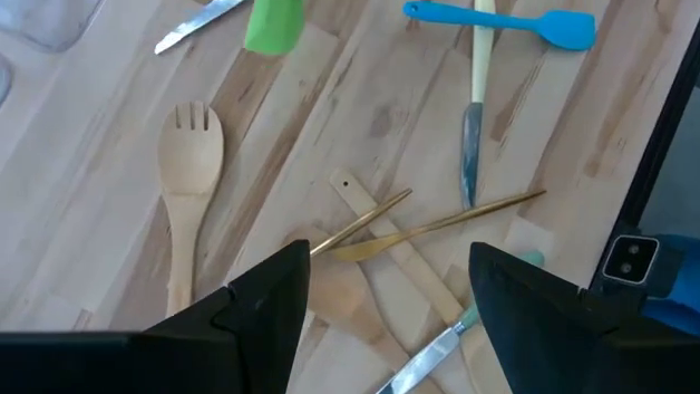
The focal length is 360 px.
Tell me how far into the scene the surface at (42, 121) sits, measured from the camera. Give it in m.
0.331 m
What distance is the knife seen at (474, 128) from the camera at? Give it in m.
0.349 m
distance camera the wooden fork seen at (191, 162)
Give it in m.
0.332 m
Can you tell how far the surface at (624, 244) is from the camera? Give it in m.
0.326 m
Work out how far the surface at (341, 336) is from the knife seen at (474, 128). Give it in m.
0.233 m
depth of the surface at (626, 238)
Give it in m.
0.327 m
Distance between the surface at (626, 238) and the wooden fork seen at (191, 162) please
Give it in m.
0.408 m
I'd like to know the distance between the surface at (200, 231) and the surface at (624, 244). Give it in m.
0.390 m
